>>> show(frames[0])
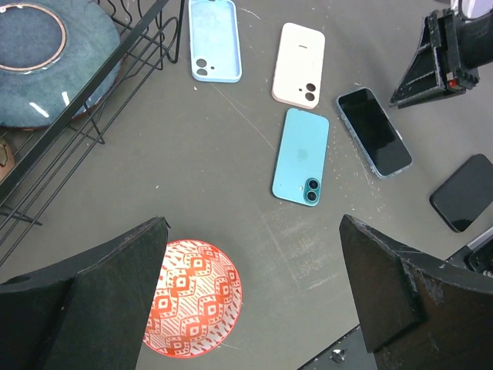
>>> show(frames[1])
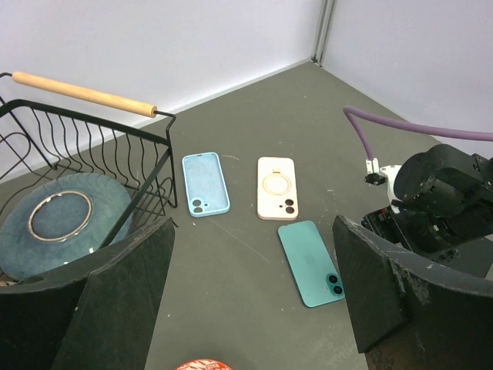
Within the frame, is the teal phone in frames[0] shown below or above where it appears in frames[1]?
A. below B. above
B
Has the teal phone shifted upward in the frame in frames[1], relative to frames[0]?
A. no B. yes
A
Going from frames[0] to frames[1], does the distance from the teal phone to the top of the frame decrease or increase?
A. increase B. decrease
A
